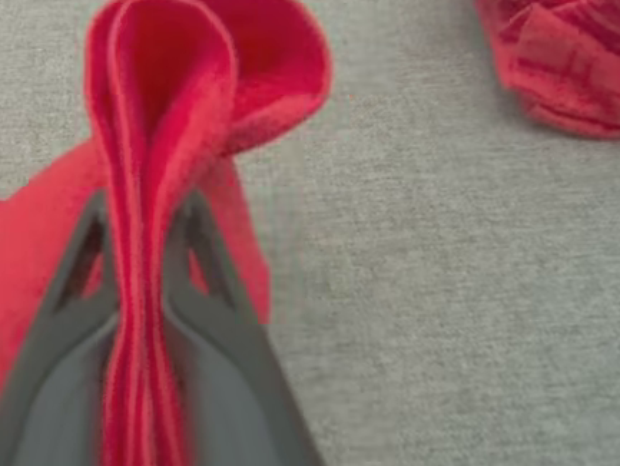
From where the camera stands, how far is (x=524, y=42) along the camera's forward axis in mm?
192

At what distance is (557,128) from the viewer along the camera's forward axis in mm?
205

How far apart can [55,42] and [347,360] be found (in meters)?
0.137

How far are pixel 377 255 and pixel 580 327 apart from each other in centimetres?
4.2

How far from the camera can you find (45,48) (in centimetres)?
21.6

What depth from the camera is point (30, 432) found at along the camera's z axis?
0.207 feet

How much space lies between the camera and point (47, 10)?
0.229 metres

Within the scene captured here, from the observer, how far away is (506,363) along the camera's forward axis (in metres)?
0.163

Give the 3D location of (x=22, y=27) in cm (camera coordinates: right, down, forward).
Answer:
(-9.5, -6.8, 22.1)

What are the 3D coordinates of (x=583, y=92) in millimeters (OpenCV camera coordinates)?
(67, -36, 197)

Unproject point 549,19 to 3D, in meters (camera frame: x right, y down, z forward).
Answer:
(0.057, -0.052, 0.189)

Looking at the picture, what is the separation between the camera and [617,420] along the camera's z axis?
0.520 feet

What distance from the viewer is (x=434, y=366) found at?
0.161 metres

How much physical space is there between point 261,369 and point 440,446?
88 millimetres

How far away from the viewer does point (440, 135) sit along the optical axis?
20.0 cm

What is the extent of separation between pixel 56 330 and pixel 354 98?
14.7cm
